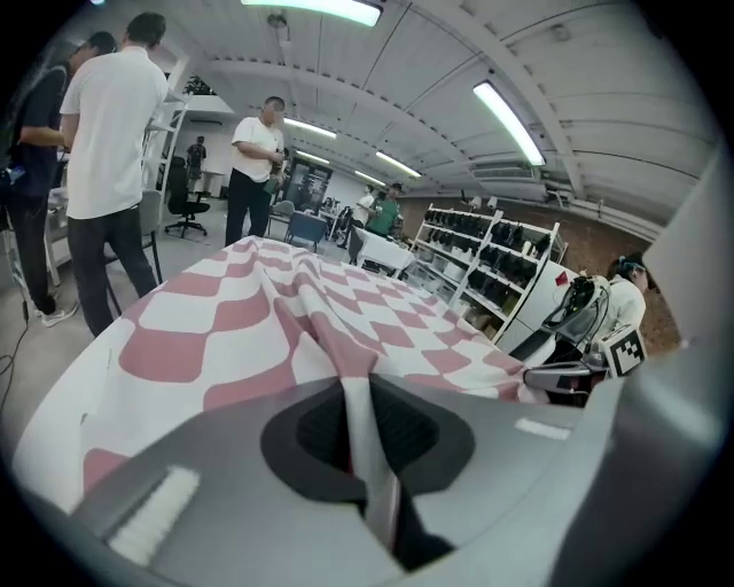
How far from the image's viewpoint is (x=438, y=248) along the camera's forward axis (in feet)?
11.391

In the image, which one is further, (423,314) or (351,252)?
(351,252)

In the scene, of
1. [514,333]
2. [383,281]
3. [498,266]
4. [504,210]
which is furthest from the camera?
[504,210]

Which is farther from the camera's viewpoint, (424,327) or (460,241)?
(460,241)

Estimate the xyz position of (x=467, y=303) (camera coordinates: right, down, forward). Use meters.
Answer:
(1.840, 0.214, 2.699)

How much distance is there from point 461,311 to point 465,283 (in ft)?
1.569

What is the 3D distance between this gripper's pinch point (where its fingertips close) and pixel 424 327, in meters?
0.298

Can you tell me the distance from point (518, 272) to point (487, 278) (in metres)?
0.497

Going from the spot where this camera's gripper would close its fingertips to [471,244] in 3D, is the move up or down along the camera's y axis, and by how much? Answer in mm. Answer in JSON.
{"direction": "up", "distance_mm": 875}

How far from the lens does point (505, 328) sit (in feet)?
6.290

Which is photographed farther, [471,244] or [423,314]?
[471,244]

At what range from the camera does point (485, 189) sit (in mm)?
3036

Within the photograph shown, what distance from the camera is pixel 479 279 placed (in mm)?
2475

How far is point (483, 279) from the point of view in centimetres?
242.7

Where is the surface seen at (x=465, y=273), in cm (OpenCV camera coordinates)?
(189.0, -31.7, 284.1)

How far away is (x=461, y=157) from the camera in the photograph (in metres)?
2.621

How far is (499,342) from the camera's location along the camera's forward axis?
6.433 ft

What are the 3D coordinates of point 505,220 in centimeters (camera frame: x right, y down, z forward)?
(227.7, -110.8, 214.5)

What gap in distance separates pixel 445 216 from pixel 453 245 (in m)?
0.842

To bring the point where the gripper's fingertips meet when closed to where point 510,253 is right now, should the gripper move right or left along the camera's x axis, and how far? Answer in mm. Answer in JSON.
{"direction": "right", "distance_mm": 2194}

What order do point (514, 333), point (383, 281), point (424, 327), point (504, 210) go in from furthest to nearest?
point (504, 210), point (514, 333), point (383, 281), point (424, 327)

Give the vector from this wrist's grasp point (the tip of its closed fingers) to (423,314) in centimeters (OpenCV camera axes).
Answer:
(15.8, 0.9, 32.5)

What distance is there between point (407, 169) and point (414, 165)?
2.209ft

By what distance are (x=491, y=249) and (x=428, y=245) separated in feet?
5.315

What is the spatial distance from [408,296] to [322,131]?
4.447m

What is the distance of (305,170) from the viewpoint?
5536 millimetres

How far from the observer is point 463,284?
271.9 cm
